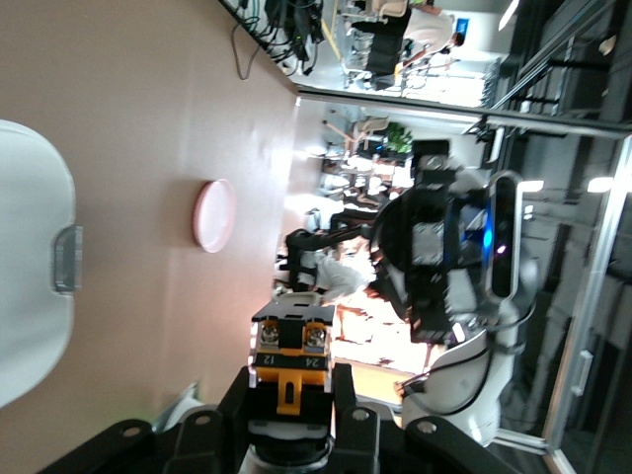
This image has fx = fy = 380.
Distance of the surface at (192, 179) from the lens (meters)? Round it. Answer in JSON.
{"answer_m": 0.85}
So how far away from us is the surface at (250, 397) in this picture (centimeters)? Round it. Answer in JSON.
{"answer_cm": 15}
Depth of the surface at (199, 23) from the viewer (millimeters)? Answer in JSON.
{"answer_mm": 766}
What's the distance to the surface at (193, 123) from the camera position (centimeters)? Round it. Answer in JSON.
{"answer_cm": 81}
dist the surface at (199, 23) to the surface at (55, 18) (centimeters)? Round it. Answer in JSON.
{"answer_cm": 35}
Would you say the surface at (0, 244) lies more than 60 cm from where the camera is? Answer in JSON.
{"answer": false}
